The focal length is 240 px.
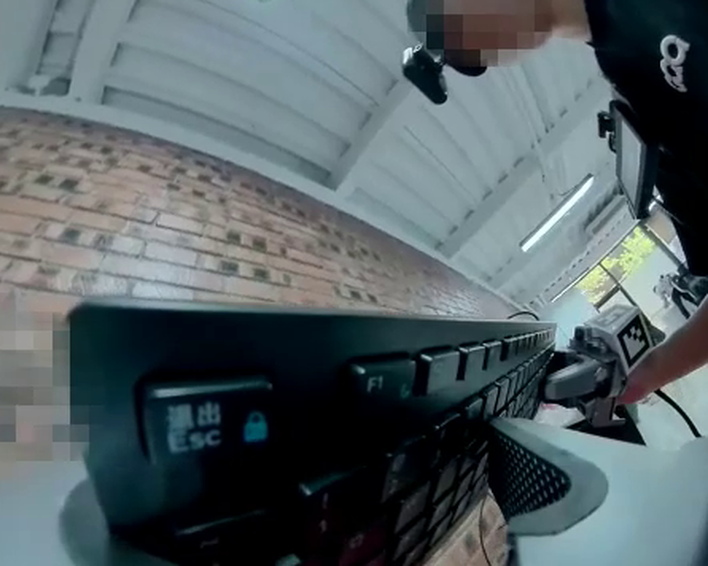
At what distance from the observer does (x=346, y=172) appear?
156.2cm

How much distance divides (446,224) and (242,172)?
2.14 m

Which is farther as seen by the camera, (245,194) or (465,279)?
(465,279)

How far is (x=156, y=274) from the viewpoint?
0.40m

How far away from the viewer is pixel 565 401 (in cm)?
22.9

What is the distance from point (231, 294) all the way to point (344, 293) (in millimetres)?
350

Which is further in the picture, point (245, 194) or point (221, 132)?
point (221, 132)

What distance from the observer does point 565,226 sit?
324.1cm

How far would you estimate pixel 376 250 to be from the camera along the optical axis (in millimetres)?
1216

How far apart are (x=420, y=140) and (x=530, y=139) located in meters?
1.31

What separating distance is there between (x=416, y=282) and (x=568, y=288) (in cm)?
585.4

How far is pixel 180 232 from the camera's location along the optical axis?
1.661 ft

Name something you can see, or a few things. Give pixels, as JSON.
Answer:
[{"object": "Esc key", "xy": [207, 418]}]

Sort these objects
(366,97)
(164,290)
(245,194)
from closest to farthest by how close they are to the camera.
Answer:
(164,290) → (245,194) → (366,97)

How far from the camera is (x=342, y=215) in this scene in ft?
4.26

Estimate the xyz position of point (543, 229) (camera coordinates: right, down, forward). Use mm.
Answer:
(2340, -720, 2533)

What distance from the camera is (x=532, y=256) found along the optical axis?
350.4 centimetres

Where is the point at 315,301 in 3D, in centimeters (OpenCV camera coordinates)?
(-10.2, 4.8, 63.3)
